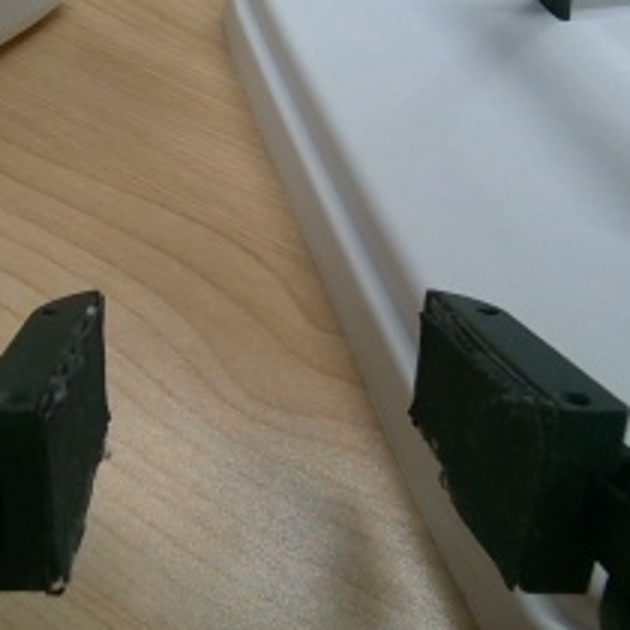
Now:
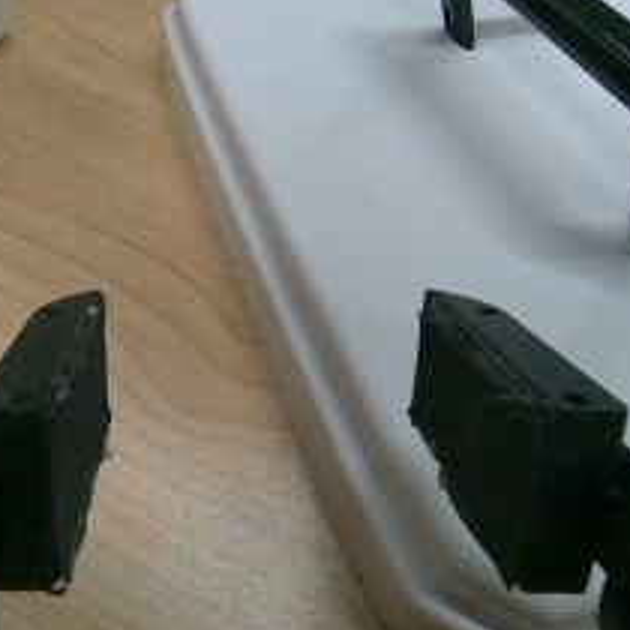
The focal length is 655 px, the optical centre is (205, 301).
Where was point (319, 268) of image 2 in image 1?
[417, 253]
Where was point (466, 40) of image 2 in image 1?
[561, 10]
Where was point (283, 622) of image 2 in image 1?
out of view
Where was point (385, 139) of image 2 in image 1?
[480, 115]
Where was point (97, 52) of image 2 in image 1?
[156, 19]
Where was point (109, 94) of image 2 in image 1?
[170, 63]
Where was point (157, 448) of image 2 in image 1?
[234, 441]
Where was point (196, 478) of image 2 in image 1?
[277, 475]
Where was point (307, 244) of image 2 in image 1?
[402, 226]
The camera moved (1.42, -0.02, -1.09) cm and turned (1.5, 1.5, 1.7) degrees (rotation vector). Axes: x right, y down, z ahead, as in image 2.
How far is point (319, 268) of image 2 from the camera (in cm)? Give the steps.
Match in image 1: (417, 253)
Lens distortion: small
Without the rotation = (417, 253) rotated by (-1.5, -1.5, -1.7) degrees = (397, 265)
Shift in x = 397 - 319 = 78 px
Pixels from centre = 397 - 205 = 192 px
Depth = (focal length · move right - pixels from centre · move ahead) / shift = (655 · 1.42 - 192 · (-1.09)) / 78 = (930.1 - (-209.28)) / 78 = 1139.38 / 78 = 14.6 cm
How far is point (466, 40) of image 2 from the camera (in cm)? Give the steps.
Match in image 1: (561, 10)
Lens distortion: small
Without the rotation = (561, 10) rotated by (-1.5, -1.5, -1.7) degrees = (527, 24)
Shift in x = 527 - 466 = 61 px
Pixels from centre = 527 - 205 = 322 px
Depth = (focal length · move right - pixels from centre · move ahead) / shift = (655 · 1.42 - 322 · (-1.09)) / 61 = (930.1 - (-350.98)) / 61 = 1281.08 / 61 = 21.0 cm
